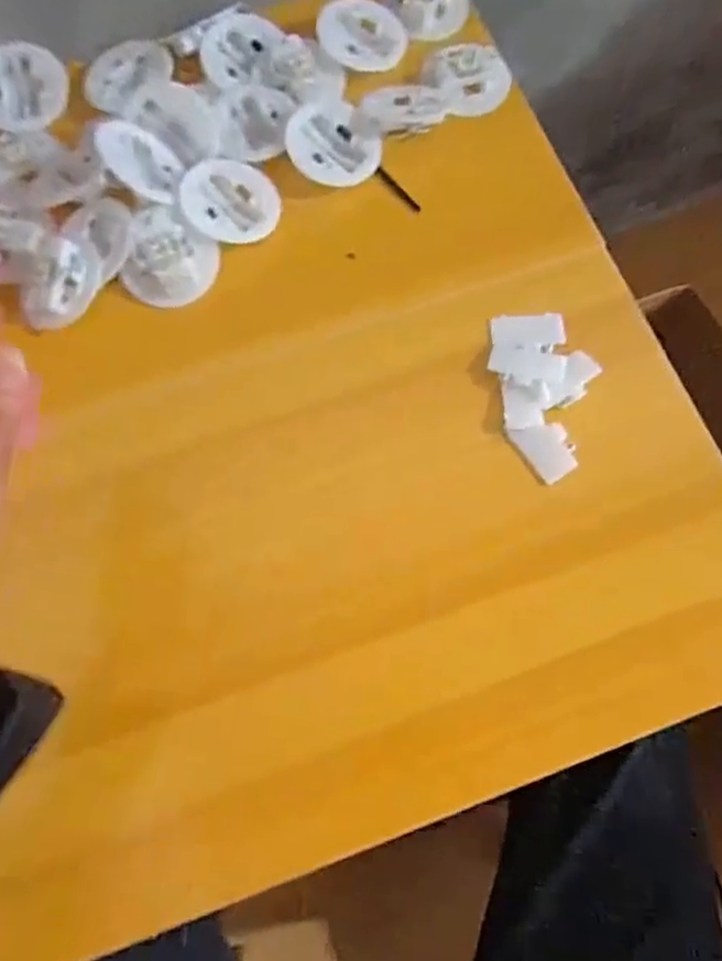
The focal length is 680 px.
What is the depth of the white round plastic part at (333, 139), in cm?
48.2
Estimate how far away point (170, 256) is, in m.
0.448
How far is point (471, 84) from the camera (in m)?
0.499
